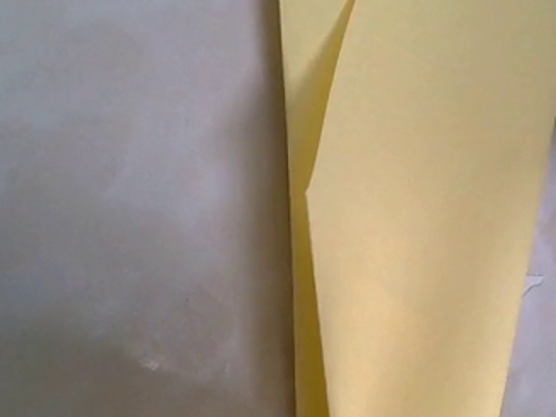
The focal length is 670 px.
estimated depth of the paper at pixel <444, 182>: 10 cm
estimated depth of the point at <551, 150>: 14 cm
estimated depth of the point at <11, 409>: 6 cm
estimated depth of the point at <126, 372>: 7 cm
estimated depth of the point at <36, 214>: 6 cm
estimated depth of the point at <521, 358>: 14 cm
